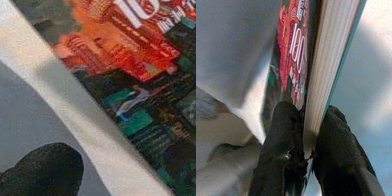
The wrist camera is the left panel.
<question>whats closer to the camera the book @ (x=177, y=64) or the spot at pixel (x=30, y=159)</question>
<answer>the spot at pixel (x=30, y=159)</answer>
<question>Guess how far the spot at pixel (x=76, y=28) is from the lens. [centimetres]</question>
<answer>~25.8 cm</answer>
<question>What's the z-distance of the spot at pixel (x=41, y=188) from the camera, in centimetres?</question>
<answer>~7.9 cm</answer>
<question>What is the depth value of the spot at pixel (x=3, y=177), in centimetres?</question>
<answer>~8.6 cm</answer>
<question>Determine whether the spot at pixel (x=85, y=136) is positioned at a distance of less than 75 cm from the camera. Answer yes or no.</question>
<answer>yes</answer>
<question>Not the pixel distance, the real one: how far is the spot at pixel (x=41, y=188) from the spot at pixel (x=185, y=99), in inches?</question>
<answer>~7.9 in</answer>
